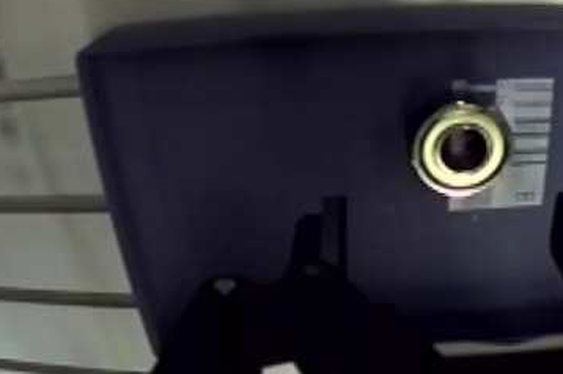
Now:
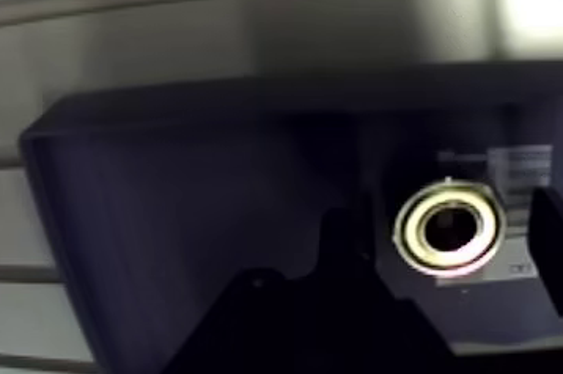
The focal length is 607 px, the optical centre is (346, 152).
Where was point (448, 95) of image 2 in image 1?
[463, 22]
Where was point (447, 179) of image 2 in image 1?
[460, 103]
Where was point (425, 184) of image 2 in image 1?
[440, 106]
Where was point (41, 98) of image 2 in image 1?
[91, 29]
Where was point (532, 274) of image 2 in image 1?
[536, 202]
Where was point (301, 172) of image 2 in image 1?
[329, 97]
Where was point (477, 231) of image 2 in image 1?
[487, 153]
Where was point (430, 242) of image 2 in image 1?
[444, 162]
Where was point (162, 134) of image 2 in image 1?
[205, 61]
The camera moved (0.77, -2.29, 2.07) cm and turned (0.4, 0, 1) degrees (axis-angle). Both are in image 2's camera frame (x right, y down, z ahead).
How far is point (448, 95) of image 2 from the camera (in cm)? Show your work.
Same point in image 1: (463, 22)
Lens distortion: small
Corrected for the turn = (463, 22) rotated by (-0.4, 0, -1) degrees = (461, 24)
Parallax in y = 24 - 95 = -71 px
Pixels from centre = 24 - 152 = -128 px
Depth = (focal length × move down - pixels from centre × move ahead) / parallax = (607 × (-2.29) - (-128) × 2.07) / (-71) = (-1390.03 - (-264.96)) / (-71) = -1125.07 / (-71) = 15.8 cm
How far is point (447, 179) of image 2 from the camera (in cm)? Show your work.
Same point in image 1: (460, 103)
Lens distortion: small
Corrected for the turn = (460, 103) rotated by (-0.4, 0, -1) degrees = (459, 105)
Parallax in y = 105 - 179 = -74 px
Pixels from centre = 105 - 152 = -47 px
Depth = (focal length × move down - pixels from centre × move ahead) / parallax = (607 × (-2.29) - (-47) × 2.07) / (-74) = (-1390.03 - (-97.29)) / (-74) = -1292.74 / (-74) = 17.5 cm
